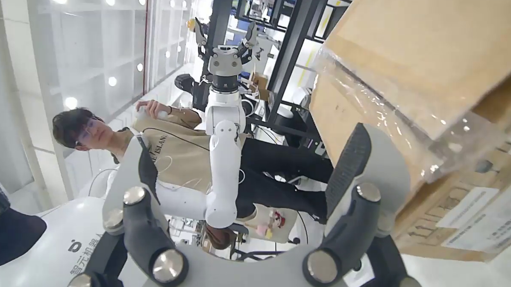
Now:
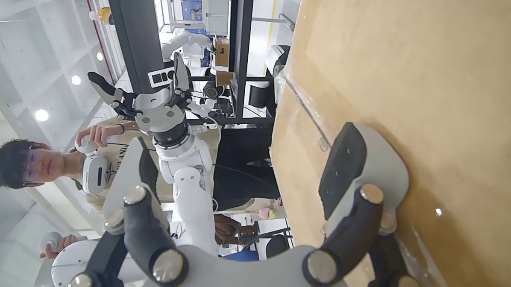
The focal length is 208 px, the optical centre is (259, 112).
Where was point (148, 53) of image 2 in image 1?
hidden
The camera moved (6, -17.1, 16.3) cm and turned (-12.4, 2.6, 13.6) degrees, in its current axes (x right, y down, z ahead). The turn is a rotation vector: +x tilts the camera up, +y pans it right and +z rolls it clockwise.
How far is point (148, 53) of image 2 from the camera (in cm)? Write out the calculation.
In image 1: hidden, so can't triangulate
Depth by eye ≈ 65.6 cm
